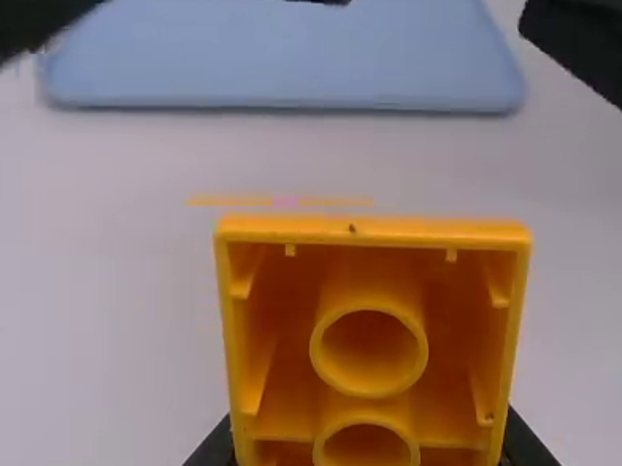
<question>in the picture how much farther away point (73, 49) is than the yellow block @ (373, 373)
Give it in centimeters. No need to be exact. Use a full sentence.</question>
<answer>Along the optical axis, point (73, 49) is offset behind the yellow block @ (373, 373) by 44 centimeters.</answer>
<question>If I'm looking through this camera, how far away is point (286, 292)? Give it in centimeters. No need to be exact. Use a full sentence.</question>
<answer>Point (286, 292) sits 7 centimeters from the camera.</answer>
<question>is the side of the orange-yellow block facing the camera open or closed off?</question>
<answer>It's open, with the hollow inside and round tubes showing.</answer>
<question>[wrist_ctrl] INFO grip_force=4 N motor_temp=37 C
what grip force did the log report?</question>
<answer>4 N</answer>
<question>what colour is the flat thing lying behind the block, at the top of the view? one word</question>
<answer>Blue</answer>
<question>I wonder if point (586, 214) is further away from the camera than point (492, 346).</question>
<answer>Yes.</answer>
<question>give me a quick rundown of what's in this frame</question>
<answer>An orange-yellow plastic block is up close with its hollow underside facing the camera, and dark gripper parts show at the edges. Behind it is a pale, blurry surface with a thin orange strip that has a pinkish middle. A flat light blue object with rounded corners lies at the top.</answer>
